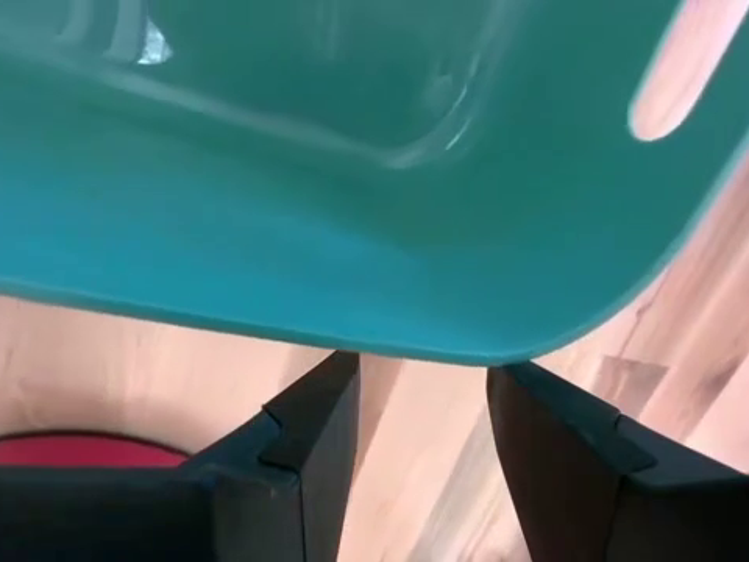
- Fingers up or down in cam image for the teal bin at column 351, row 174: up
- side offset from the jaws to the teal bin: 1.9 centimeters left
